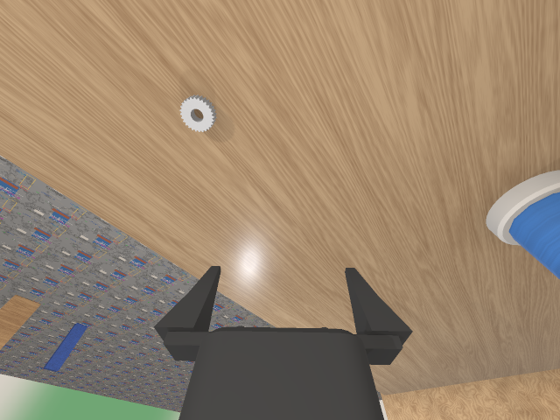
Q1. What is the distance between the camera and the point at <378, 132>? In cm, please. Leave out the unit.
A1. 19.3

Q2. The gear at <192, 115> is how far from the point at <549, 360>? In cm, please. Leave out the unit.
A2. 92.9

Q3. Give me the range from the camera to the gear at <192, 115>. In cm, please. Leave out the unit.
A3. 17.8

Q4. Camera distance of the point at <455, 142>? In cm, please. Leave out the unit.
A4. 19.8

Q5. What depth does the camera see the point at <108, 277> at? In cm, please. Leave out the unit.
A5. 142.0

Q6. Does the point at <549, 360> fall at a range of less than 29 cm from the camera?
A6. Nope

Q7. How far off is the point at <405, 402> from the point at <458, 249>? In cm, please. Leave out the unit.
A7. 72.0

